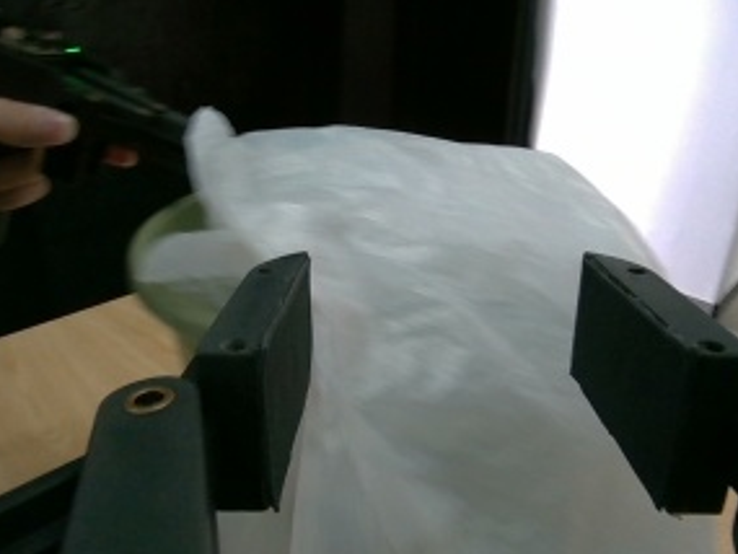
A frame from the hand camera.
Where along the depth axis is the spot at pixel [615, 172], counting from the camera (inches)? It's 70.3 in away.
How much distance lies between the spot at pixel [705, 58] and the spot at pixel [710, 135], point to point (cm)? I'd say 21.8 cm.
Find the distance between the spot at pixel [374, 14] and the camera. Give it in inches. About 60.9 in from the camera.
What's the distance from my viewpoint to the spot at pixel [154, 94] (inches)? Estimated at 48.5 in.
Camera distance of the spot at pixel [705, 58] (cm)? Its depth is about 151.1 cm.
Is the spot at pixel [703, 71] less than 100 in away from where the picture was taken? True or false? True.
